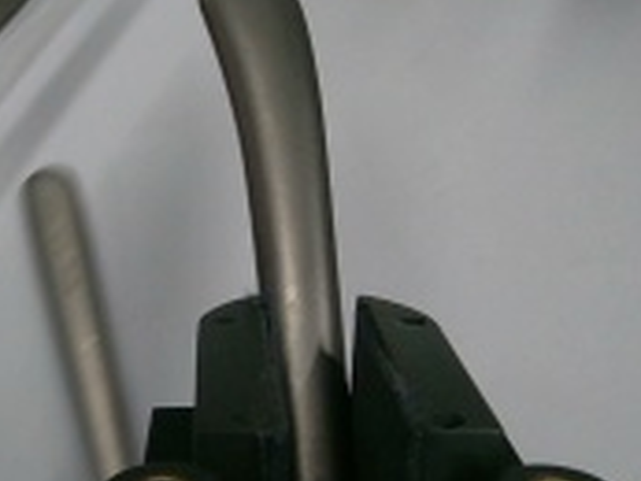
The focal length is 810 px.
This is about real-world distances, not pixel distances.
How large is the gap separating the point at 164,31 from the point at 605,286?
13.7cm

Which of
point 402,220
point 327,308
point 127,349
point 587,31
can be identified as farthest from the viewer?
point 587,31

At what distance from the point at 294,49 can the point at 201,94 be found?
101mm

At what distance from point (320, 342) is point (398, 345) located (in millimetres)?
11

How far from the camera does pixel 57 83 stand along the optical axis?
0.711ft

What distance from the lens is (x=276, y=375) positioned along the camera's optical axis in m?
0.084

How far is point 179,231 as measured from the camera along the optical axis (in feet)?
0.634

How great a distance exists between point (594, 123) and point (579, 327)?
6.5 centimetres

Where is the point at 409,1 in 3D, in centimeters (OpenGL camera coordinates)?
(2.6, 7.1, -25.1)

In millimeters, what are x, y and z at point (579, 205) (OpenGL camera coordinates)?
(65, 8, -212)

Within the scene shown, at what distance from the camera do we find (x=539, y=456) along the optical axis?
0.561 feet

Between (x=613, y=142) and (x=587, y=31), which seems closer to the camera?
(x=613, y=142)

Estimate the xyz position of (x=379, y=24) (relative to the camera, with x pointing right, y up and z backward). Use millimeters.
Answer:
(16, 63, -244)

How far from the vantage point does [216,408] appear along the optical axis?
7.7 centimetres

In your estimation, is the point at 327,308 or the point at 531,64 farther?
the point at 531,64

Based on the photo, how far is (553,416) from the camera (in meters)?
0.177

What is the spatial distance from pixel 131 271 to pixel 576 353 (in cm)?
10.3

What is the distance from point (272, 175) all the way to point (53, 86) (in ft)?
0.430

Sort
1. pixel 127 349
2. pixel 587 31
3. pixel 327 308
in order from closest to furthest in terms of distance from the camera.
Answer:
pixel 327 308 → pixel 127 349 → pixel 587 31

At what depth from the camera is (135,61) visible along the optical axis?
22.5 cm

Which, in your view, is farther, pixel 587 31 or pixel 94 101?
pixel 587 31

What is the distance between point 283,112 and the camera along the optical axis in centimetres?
11.4

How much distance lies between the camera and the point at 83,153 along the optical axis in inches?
8.02
